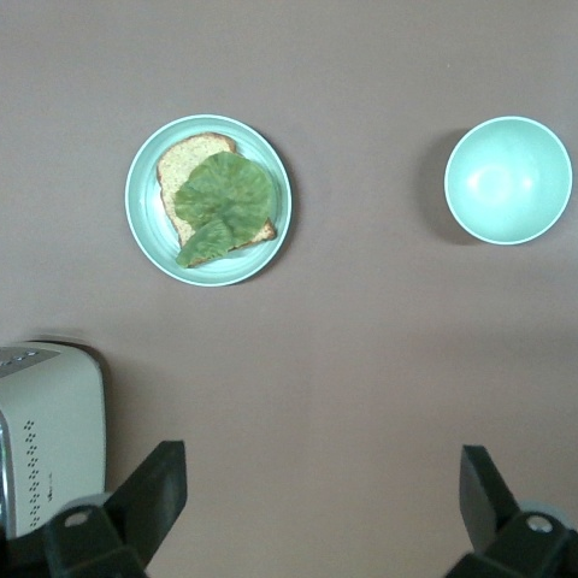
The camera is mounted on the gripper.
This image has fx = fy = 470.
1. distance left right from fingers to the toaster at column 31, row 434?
31.4cm left
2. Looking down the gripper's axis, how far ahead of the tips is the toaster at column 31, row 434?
29.4cm
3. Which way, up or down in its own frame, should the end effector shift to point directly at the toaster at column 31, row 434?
down
